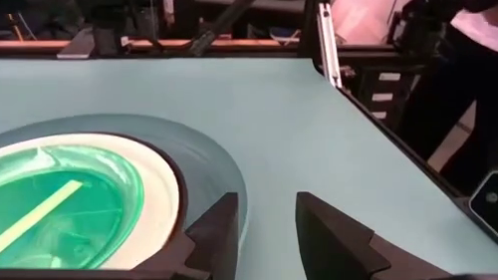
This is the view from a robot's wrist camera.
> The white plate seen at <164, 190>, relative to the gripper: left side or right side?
Left.
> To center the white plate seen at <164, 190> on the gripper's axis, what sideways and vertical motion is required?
Left by 2.5 in / down by 2.3 in.
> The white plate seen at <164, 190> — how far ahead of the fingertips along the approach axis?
4.8 in.
